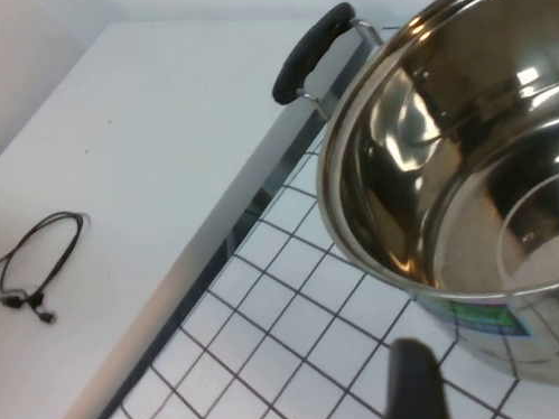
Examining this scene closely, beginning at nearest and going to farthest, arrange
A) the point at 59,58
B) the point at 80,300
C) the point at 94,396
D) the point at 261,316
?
the point at 261,316 → the point at 94,396 → the point at 80,300 → the point at 59,58

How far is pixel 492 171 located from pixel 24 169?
78.7 centimetres

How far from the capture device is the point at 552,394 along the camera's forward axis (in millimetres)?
376

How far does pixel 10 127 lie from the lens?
143.4 centimetres

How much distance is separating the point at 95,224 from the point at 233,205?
20.3 centimetres

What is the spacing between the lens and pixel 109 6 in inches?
47.20

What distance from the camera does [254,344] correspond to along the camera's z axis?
539 mm

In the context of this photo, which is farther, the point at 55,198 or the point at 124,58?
the point at 124,58

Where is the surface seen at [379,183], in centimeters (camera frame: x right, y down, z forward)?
(6.4, -1.7, 43.6)

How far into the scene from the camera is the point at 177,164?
79.3cm

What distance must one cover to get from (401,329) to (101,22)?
1.031m

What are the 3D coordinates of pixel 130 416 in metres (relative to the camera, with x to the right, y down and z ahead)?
(-0.124, 0.173, 0.575)

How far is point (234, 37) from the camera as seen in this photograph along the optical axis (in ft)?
2.933

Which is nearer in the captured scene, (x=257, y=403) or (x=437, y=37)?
(x=437, y=37)

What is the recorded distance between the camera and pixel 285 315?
0.537 meters

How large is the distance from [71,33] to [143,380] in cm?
106.3

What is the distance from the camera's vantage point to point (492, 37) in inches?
17.37

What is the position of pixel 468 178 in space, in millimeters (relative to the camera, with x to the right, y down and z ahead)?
(134, -22, 480)

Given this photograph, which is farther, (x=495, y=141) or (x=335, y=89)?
(x=335, y=89)

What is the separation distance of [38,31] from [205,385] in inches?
43.99

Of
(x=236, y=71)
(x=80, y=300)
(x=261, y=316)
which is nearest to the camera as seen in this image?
(x=261, y=316)

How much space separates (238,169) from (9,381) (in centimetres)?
32.6

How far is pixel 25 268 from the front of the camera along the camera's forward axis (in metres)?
0.857
